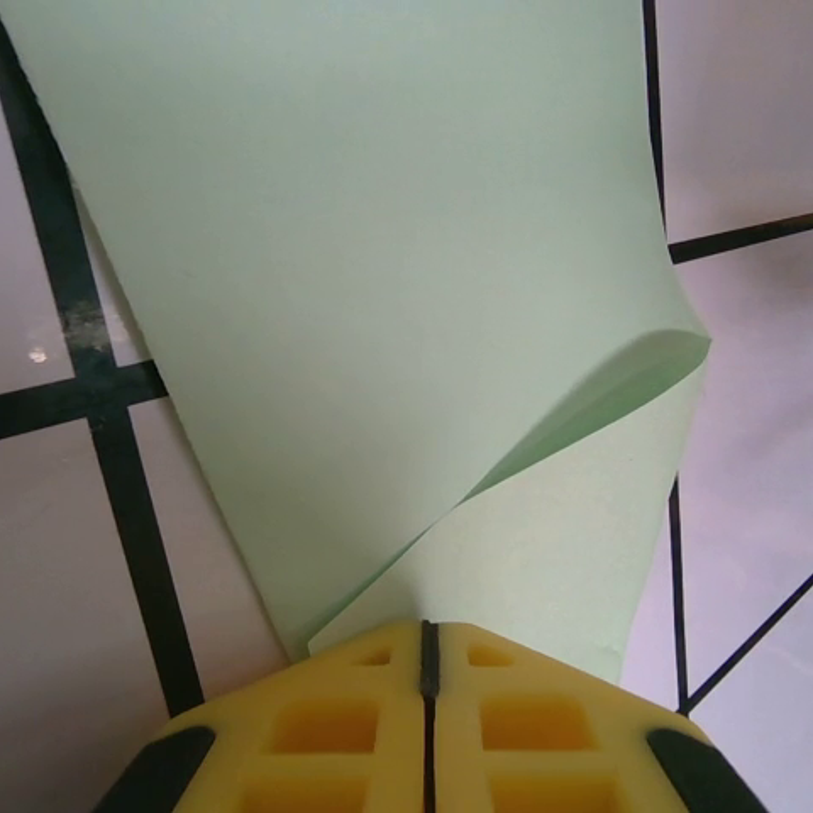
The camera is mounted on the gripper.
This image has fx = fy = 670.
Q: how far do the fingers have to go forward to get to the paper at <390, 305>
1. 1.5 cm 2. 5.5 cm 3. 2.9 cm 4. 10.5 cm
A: 1
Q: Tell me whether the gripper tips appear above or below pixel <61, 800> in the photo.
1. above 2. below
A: 1
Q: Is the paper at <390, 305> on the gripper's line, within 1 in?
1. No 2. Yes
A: 1
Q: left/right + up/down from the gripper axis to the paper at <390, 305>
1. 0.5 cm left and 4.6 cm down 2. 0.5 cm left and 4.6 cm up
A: 2
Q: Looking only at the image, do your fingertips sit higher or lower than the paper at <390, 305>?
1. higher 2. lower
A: 2
